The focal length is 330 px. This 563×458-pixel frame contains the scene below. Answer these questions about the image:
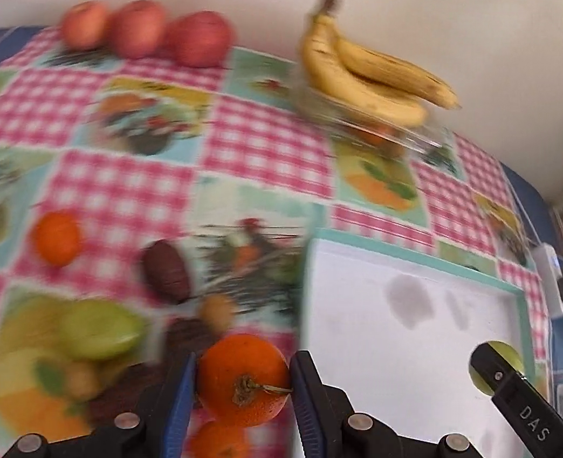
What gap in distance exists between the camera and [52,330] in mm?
169

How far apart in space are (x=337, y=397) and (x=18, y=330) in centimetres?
20.4

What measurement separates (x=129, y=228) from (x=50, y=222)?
62 mm

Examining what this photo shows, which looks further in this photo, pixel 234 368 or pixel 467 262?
pixel 467 262

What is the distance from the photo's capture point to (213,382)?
103 mm

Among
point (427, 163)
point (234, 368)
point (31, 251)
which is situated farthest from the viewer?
point (427, 163)

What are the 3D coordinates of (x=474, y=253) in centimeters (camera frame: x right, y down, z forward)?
(22.8, 2.1, 34.2)

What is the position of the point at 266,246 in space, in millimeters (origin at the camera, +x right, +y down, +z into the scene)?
(-11, 14, 257)

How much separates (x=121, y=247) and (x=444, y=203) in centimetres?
34.7

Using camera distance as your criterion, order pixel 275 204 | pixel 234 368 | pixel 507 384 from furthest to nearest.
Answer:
1. pixel 275 204
2. pixel 507 384
3. pixel 234 368

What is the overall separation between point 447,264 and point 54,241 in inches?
12.51

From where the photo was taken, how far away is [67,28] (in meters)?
0.284

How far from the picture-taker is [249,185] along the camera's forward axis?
0.909 feet

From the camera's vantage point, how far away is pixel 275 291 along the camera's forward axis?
24.0 cm

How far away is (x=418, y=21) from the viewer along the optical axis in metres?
0.364

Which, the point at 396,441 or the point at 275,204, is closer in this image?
the point at 396,441

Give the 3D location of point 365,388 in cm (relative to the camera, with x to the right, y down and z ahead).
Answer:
(6.6, 11.5, 22.1)

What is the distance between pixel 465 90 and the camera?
1.435 ft

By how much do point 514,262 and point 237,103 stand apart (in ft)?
1.316

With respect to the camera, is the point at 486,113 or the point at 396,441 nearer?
the point at 396,441

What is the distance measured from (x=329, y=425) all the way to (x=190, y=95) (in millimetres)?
328

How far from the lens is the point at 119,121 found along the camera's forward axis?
26.9cm

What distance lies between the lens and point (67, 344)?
149 millimetres
